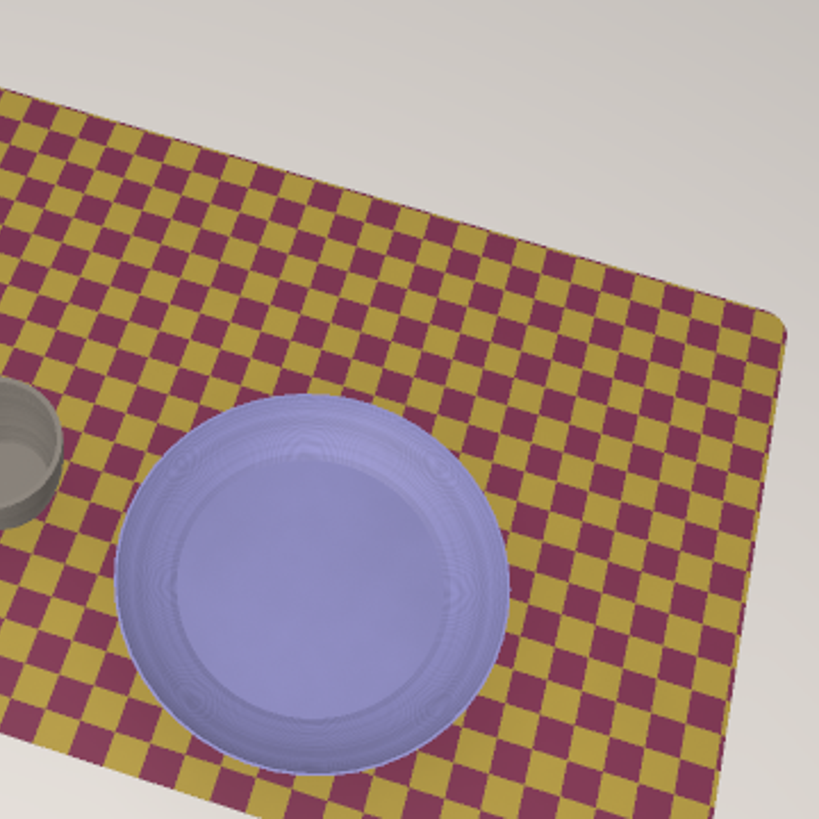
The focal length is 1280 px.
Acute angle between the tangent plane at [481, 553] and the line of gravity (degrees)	57
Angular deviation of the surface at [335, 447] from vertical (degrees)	63
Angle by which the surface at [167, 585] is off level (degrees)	25
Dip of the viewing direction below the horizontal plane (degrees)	63
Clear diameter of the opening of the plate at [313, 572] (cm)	15.7
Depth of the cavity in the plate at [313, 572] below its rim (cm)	1.5
